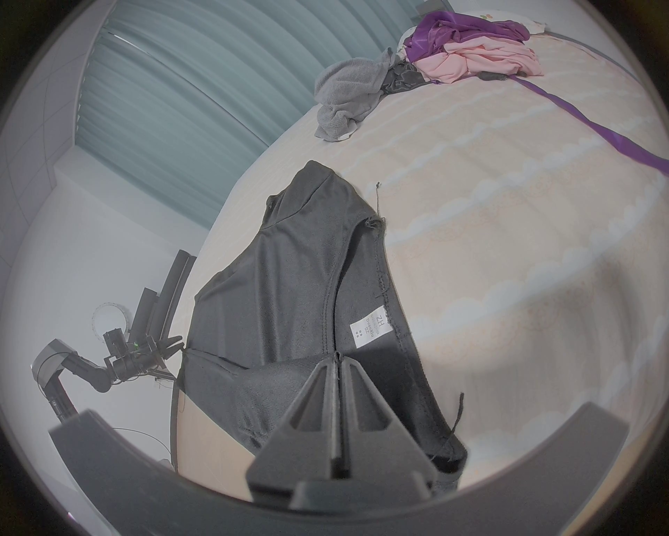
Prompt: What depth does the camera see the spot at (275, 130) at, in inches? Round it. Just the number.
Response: 50

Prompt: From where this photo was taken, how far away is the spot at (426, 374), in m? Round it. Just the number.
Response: 0.09

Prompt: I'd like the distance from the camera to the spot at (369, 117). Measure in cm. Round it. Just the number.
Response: 29

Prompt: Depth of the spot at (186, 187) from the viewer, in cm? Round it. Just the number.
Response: 164

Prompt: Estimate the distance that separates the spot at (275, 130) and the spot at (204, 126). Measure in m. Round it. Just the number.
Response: 0.67

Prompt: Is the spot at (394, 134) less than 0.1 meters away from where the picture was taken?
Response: No

